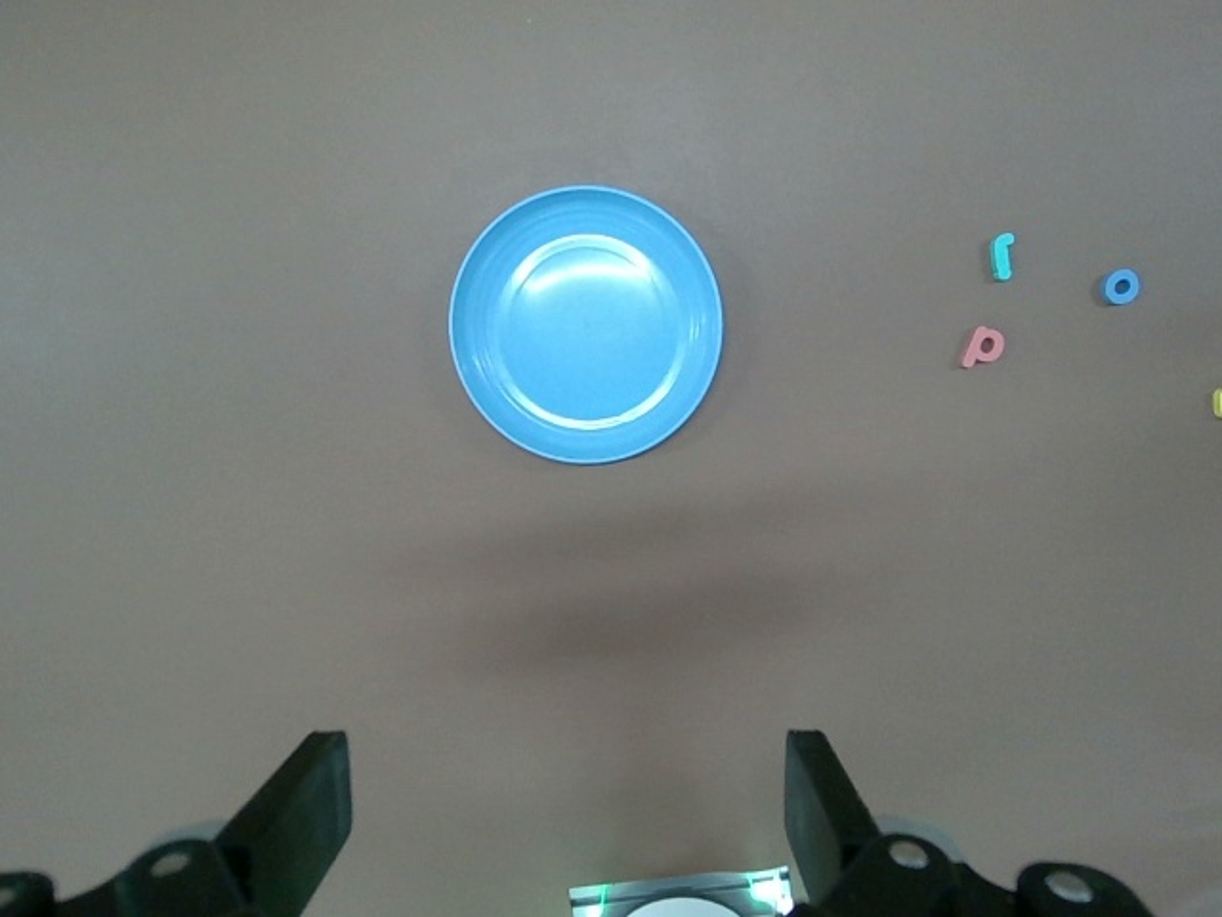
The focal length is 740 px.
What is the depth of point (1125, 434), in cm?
56.9
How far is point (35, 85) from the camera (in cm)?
53.4
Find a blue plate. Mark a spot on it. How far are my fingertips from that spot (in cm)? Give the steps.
Where the fingertips would meet: pixel (570, 746), depth ≈ 16.4 cm
Blue plate: pixel (583, 304), depth ≈ 55.1 cm
Ahead = object depth - fingertip depth = 55.1 - 16.4 = 38.7 cm
Right of the fingertips ≈ -1.5 cm
Down from the fingertips ≈ -18.3 cm
Straight-line distance = √(ahead² + right² + down²) = √(38.7² + (-1.5)² + (-18.3)²) = 42.8 cm
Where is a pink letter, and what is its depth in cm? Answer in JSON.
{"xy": [986, 344], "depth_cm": 55.7}
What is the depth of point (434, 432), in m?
0.577
